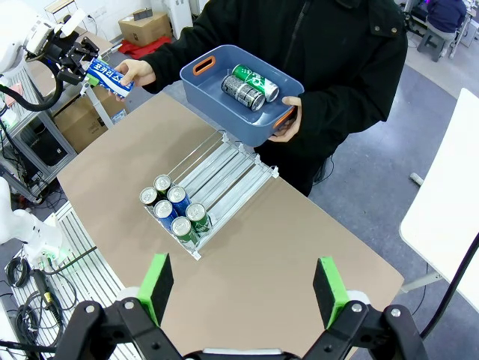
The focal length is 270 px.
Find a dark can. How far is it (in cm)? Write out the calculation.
Position in the image: (247, 95)
Endpoints: (237, 101), (247, 85)
Span in the image = sqrt((247 - 237)^2 + (101 - 85)^2) = 19 px
Real span: about 4.9 cm
Distance = focal length * real span / span in the image = 270 * 4.9 / 19 = 69.6 cm
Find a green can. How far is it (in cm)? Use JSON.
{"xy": [243, 73], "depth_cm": 67.5}
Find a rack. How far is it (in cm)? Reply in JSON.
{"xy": [220, 175], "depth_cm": 88.5}
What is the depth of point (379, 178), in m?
1.86
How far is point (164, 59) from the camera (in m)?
0.69
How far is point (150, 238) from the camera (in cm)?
79.9
